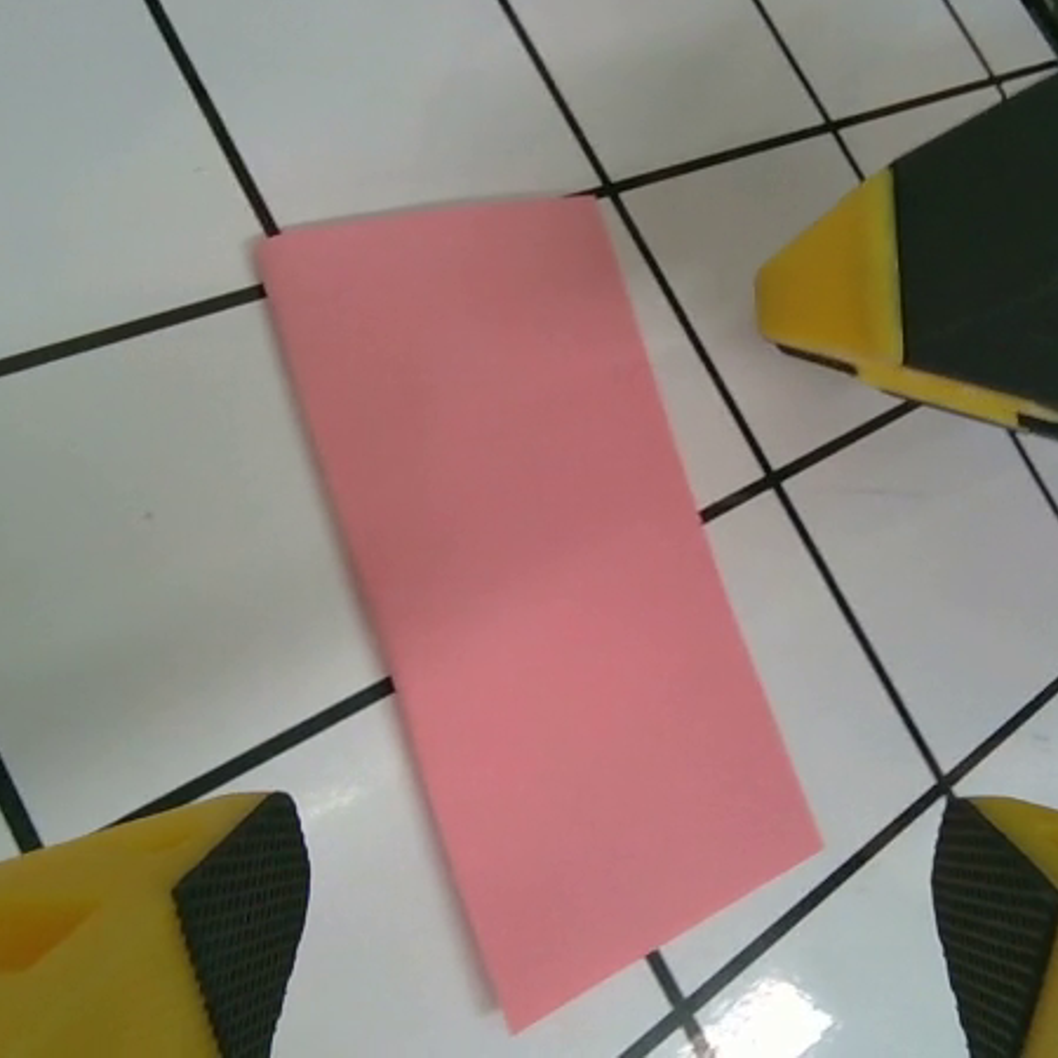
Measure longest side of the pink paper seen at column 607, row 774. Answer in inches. 7.7 inches
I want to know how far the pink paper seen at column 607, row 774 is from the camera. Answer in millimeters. 227 millimeters
